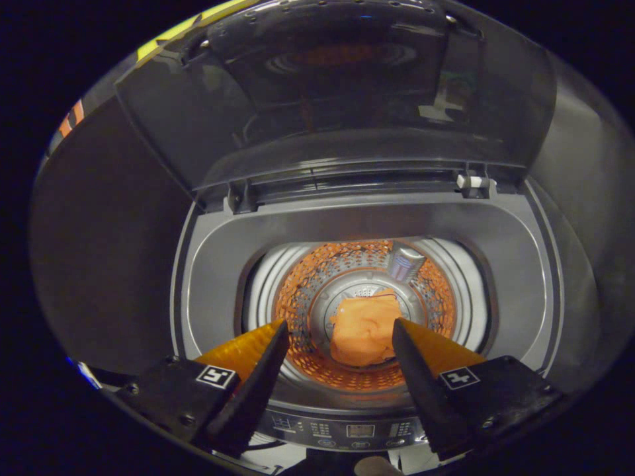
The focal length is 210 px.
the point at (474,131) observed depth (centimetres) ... 12
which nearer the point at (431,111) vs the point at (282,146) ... point at (431,111)
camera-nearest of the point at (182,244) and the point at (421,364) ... point at (421,364)
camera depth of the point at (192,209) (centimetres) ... 22
